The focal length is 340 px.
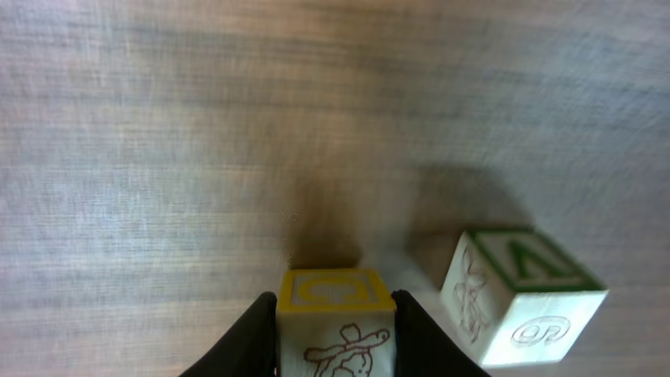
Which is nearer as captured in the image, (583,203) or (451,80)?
(451,80)

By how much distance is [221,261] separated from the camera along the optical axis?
105 mm

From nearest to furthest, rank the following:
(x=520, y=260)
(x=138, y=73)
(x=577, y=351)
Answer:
(x=138, y=73) < (x=520, y=260) < (x=577, y=351)

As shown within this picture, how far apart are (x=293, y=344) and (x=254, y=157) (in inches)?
1.87

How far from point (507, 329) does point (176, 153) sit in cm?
10.2

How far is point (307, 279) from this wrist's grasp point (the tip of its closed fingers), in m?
0.011

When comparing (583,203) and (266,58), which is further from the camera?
(583,203)

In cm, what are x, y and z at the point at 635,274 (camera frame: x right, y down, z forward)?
(12.2, 3.5, 13.7)

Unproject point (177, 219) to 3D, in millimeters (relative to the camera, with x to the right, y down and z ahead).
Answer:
(-45, 9, 96)

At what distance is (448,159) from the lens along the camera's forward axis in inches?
3.88

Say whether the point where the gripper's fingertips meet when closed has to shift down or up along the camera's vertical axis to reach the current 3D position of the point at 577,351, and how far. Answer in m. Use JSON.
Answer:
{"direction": "down", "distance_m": 0.044}

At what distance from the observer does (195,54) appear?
76mm

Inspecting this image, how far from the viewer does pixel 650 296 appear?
0.146m

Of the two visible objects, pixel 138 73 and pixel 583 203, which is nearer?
pixel 138 73

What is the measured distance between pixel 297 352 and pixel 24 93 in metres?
0.086

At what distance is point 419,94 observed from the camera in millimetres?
88

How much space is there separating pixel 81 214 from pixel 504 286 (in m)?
0.116

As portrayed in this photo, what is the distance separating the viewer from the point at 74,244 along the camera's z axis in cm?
9.5

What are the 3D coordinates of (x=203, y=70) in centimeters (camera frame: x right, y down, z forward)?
(-3.1, -2.7, 7.8)

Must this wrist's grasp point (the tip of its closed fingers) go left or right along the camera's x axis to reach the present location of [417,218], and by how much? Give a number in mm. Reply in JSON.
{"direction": "right", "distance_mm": 26}

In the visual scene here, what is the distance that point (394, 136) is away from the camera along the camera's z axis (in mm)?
92

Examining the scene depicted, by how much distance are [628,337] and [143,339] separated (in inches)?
8.32

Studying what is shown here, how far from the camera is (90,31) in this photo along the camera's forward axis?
0.234ft

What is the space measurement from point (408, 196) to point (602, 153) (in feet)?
0.207

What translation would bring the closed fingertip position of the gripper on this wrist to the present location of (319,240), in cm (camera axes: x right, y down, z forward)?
(-0.4, -1.8, 1.1)

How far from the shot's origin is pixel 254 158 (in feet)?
0.295

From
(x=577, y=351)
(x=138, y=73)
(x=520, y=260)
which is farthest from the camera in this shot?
(x=577, y=351)
